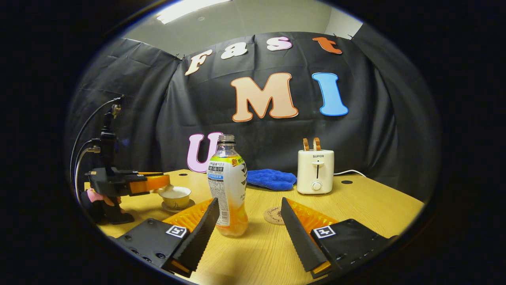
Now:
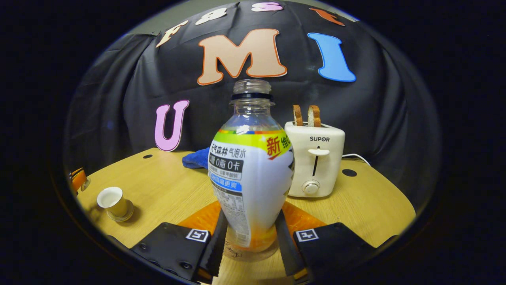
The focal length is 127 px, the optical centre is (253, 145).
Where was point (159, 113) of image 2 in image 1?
[192, 140]
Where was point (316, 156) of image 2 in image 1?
[317, 166]
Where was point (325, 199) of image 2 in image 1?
[328, 195]
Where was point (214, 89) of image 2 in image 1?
[245, 126]
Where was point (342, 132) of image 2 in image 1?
[332, 151]
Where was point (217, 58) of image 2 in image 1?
[247, 100]
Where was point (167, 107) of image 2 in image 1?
[200, 136]
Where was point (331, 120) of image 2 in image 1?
[331, 146]
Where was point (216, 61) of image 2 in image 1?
[247, 102]
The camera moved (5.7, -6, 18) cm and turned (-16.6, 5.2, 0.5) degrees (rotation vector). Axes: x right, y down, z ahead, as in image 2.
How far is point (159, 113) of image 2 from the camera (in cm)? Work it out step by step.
In image 1: (192, 140)
Lens distortion: too large to triangulate
Estimated depth ~ 62.6 cm
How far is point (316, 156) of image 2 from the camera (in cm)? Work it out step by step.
In image 1: (317, 166)
Lens distortion: too large to triangulate
Estimated depth ~ 21.6 cm
